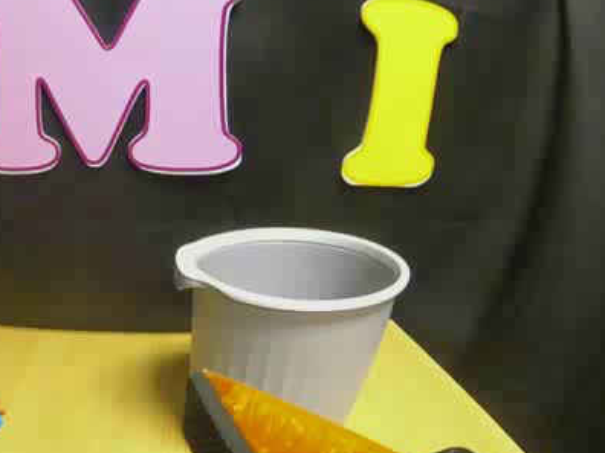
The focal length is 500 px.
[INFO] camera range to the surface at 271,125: 63.3 cm
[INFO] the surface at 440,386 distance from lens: 65.9 cm
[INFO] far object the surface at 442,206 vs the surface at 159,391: the surface at 442,206
